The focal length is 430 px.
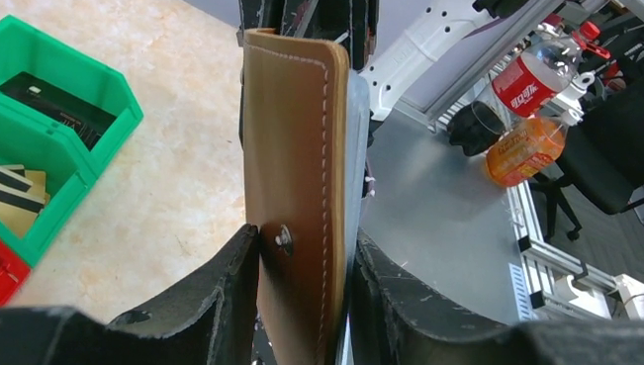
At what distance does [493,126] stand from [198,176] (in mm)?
642

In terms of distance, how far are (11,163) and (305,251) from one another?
481 mm

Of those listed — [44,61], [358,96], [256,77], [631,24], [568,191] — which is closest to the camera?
[358,96]

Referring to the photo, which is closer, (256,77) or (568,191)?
(256,77)

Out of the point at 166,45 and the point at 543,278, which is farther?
the point at 543,278

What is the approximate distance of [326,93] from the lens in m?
0.101

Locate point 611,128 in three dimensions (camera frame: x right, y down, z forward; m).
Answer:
(1.682, -0.317, 2.537)

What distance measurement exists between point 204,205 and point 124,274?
0.458 feet

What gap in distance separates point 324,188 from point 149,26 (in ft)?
2.345

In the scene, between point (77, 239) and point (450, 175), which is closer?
point (77, 239)

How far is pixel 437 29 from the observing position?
536 mm

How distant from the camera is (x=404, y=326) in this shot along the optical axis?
69mm

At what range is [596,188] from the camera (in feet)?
7.350

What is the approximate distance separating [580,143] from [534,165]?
1.889 m

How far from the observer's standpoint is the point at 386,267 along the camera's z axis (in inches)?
4.14

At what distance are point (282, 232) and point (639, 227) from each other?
13.295 feet

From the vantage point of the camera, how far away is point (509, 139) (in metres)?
0.936

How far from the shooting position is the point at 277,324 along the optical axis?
0.146m

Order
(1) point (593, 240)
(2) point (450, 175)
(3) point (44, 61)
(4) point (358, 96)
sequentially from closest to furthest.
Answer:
(4) point (358, 96), (3) point (44, 61), (2) point (450, 175), (1) point (593, 240)

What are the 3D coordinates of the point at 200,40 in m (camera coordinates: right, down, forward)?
(-0.218, -0.254, 0.749)

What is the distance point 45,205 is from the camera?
0.451m

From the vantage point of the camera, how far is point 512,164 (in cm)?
93.0

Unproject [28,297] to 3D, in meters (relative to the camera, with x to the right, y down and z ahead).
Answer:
(-0.290, 0.113, 0.405)
